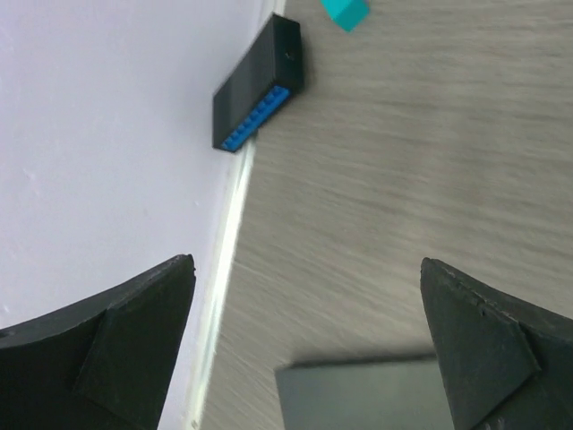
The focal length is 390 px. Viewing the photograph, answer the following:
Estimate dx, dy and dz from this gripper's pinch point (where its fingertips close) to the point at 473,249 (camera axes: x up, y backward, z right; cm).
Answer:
(-0.4, -10.2, 11.7)

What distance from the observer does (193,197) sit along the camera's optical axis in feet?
1.459

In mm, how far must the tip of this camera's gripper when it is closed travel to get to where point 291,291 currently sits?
210

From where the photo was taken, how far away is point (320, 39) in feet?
1.107

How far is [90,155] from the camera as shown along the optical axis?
1.162 feet

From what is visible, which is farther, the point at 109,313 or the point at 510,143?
the point at 510,143

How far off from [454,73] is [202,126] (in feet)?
0.880

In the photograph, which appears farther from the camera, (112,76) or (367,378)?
(112,76)

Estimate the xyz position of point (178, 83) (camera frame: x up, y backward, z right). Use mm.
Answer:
(132, -397, -108)

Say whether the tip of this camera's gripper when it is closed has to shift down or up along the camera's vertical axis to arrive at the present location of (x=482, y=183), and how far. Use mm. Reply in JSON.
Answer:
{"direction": "up", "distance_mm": 40}

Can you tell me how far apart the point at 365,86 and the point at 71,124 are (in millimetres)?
247

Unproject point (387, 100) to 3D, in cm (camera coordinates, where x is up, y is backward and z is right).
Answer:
(8.8, -29.4, 7.8)

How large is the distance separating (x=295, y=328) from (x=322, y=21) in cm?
27.3

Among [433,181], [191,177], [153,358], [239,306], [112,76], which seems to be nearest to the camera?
[153,358]

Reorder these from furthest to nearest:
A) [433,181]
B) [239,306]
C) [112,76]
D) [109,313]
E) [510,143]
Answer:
[239,306]
[112,76]
[433,181]
[510,143]
[109,313]

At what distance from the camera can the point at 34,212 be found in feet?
1.096

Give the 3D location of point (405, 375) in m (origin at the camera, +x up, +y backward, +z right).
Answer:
(-0.108, -0.254, 0.080)

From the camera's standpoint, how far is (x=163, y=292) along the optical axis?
120 millimetres

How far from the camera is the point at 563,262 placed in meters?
0.217

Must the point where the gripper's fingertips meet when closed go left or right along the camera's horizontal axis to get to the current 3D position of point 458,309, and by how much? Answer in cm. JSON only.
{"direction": "right", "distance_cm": 4.1}

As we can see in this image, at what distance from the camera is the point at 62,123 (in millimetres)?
331

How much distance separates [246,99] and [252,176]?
74 millimetres

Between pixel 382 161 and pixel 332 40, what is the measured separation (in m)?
0.118

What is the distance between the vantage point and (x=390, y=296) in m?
0.289

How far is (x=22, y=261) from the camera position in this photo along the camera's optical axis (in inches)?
13.28

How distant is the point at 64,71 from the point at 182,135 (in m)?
0.121
